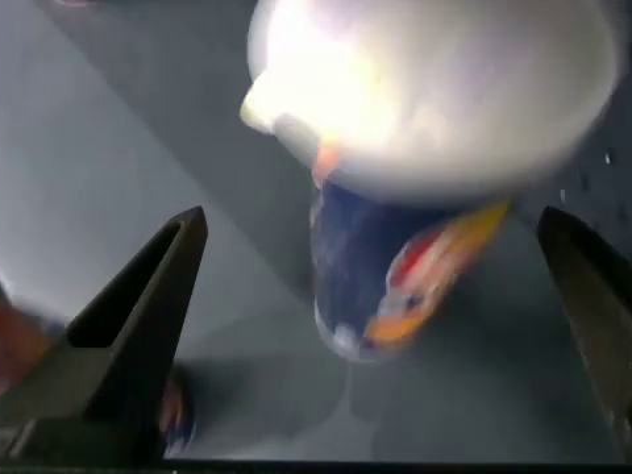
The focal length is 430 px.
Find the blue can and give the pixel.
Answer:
[358,263]

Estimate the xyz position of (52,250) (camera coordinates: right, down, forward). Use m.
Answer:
(-0.167, 0.009, 0.281)

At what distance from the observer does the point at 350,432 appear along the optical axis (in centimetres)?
22.4

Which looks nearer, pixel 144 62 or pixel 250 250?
pixel 250 250

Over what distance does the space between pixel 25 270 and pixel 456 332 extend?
0.864ft

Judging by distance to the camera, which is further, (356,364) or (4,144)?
(4,144)

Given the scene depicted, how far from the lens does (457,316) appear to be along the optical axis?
0.248m

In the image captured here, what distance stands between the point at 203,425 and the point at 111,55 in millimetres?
300

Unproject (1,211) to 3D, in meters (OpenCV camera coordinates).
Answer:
(-0.208, -0.017, 0.296)

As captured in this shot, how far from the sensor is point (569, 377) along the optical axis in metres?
0.230

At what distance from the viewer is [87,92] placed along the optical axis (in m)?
0.344

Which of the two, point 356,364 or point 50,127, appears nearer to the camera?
point 356,364

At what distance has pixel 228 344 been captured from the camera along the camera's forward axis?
0.813 feet

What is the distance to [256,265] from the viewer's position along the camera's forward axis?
10.60 inches

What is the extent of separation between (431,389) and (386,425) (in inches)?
1.23

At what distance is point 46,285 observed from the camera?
270 millimetres

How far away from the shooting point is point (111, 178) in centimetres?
30.5

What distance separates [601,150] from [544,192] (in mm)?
48
